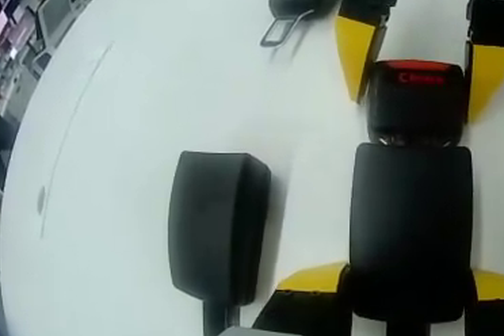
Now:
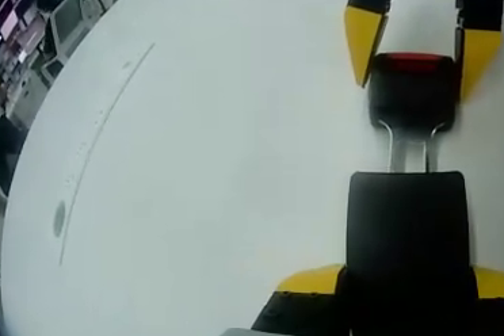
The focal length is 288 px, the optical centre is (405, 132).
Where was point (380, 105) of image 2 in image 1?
moved
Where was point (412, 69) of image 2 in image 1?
moved
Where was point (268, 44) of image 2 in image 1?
[184, 35]
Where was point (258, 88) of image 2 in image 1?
[167, 76]
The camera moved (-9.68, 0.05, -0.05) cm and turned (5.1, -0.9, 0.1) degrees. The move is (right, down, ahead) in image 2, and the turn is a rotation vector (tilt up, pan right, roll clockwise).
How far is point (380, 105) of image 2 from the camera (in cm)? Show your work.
Match in image 1: it moved, so can't triangulate
Depth by eye ≈ 15.7 cm
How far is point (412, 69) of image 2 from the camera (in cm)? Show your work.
Match in image 1: it moved, so can't triangulate
Depth by eye ≈ 16.1 cm
